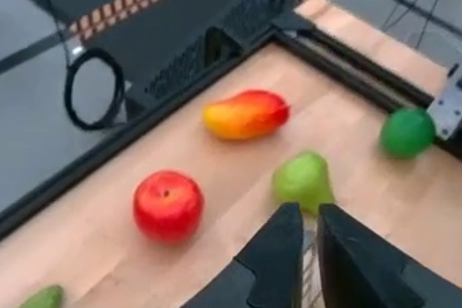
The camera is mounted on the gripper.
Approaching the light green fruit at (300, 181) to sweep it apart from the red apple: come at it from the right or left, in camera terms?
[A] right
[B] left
[B] left
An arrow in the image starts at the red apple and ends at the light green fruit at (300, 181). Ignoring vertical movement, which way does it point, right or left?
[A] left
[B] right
[B] right
